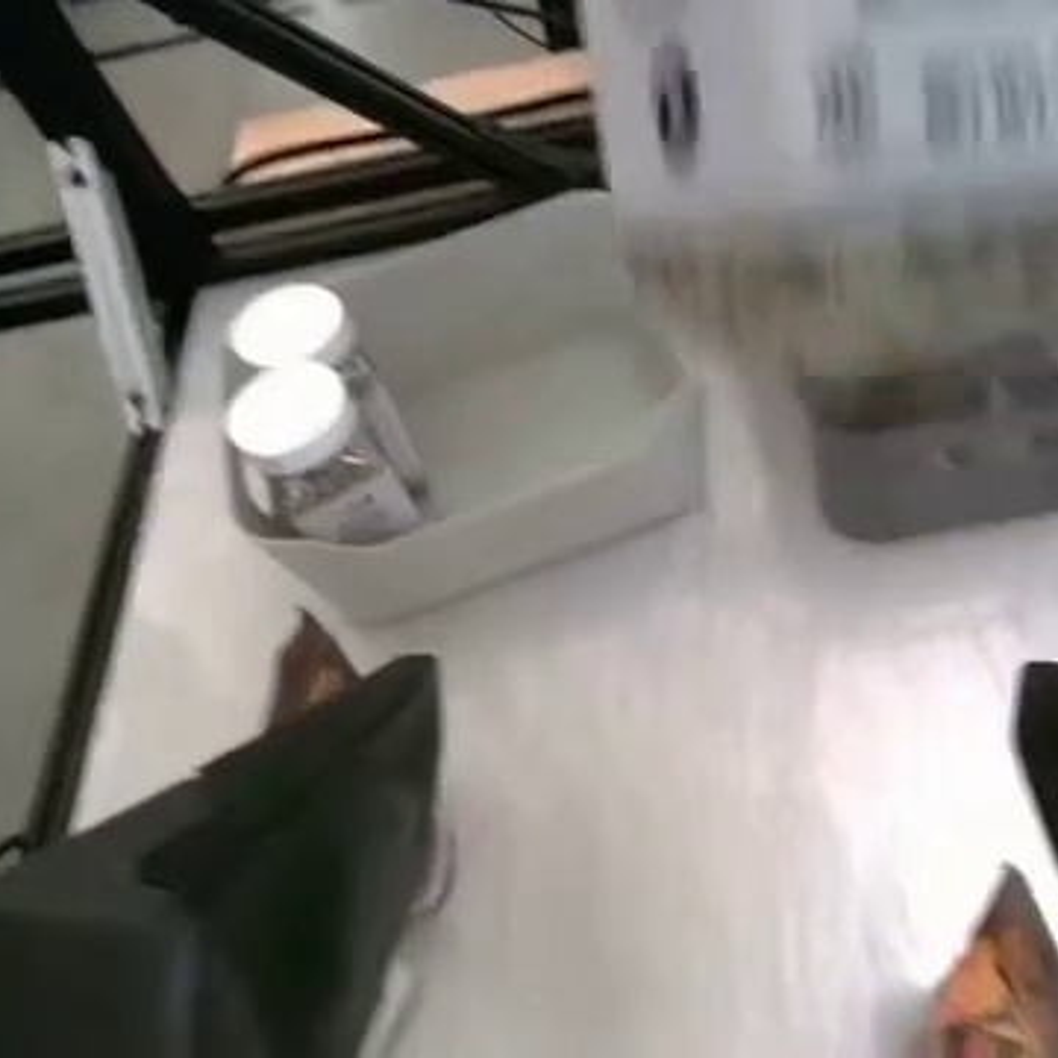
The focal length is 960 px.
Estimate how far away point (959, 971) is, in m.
0.27
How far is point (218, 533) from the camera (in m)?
0.47
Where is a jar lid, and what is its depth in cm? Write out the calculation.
Location: (292, 421)
Opposite edges: (236, 446), (346, 391)
Span in pixels = sqrt((346 - 236)^2 + (446 - 391)^2) = 123 px
Physical span: about 4.4 cm
Distance from the camera = focal length * physical span / span in pixels = 960 * 4.4 / 123 = 34.3 cm
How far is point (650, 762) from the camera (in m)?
0.37
